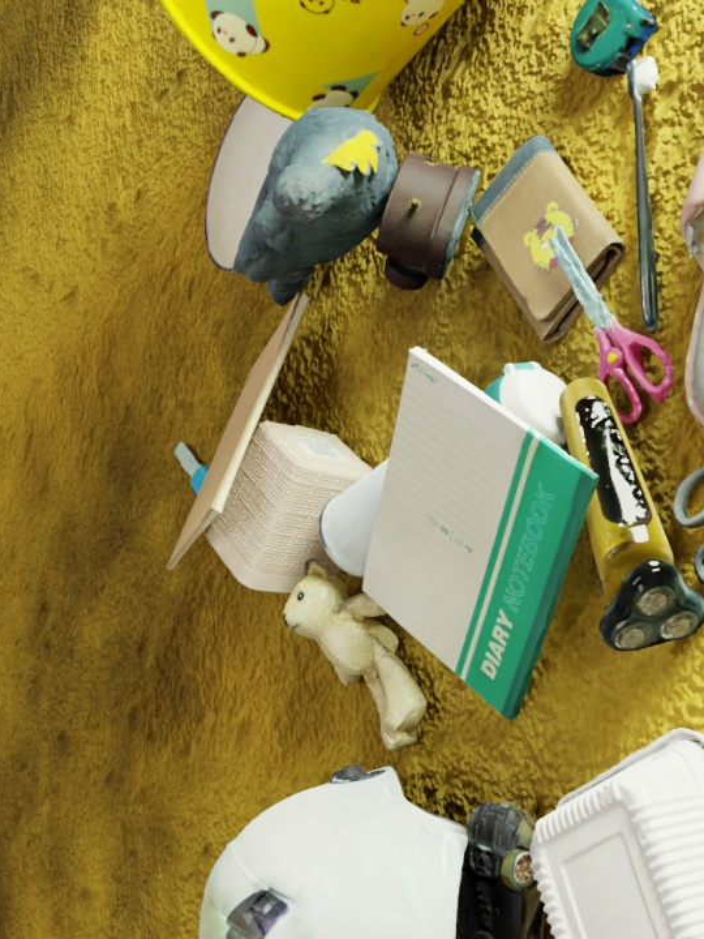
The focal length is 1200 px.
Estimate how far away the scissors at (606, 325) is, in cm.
73.6
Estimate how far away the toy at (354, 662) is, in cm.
88.4
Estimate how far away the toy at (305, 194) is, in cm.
88.4
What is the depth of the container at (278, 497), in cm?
95.3
